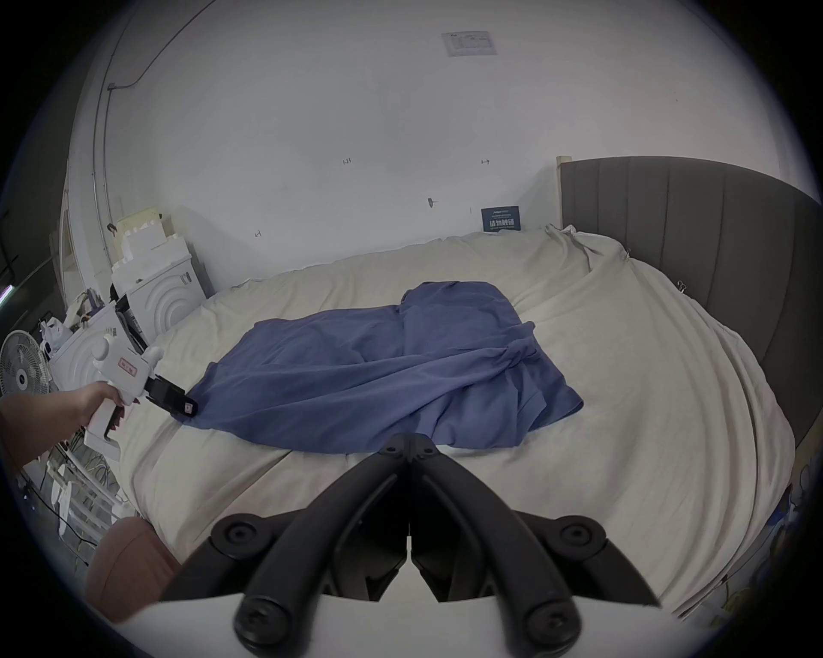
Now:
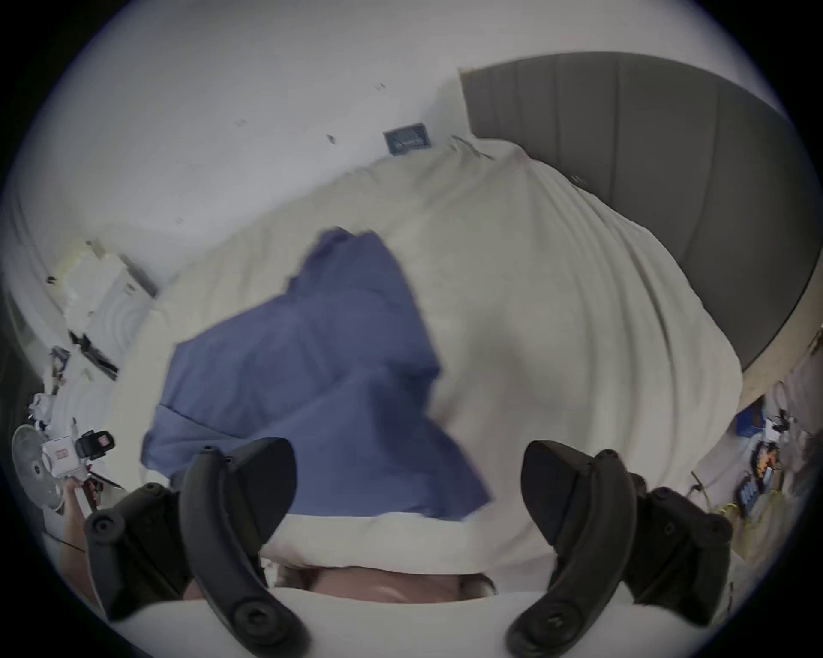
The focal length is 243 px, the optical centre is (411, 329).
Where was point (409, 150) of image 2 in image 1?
[502, 229]
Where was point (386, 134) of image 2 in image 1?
[483, 210]
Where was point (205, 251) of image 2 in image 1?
[276, 271]
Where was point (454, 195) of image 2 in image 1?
[571, 284]
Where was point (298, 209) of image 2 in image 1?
[390, 261]
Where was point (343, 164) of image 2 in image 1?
[437, 229]
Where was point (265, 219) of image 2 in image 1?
[349, 260]
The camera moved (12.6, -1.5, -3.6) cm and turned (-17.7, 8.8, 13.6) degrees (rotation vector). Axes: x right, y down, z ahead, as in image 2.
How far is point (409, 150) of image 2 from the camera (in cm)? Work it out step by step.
In image 1: (502, 229)
Lens distortion: too large to triangulate
Estimated depth: about 89.2 cm
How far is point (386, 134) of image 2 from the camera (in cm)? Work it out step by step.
In image 1: (483, 210)
Lens distortion: too large to triangulate
Estimated depth: about 82.6 cm
